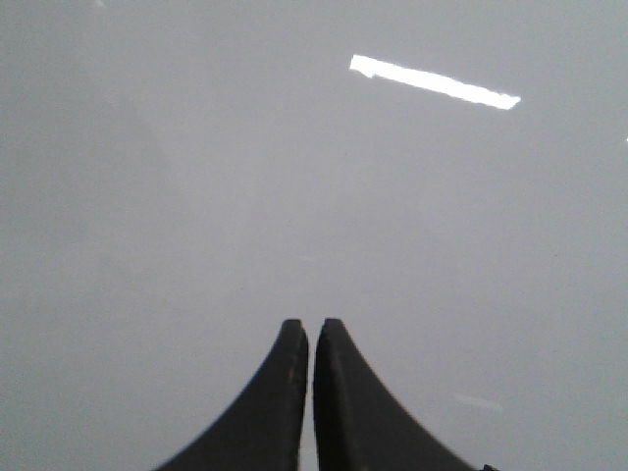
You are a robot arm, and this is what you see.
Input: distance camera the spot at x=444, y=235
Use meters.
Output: roughly 0.324m
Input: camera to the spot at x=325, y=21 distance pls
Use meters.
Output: roughly 0.337m
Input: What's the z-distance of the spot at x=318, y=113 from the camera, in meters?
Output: roughly 0.328m
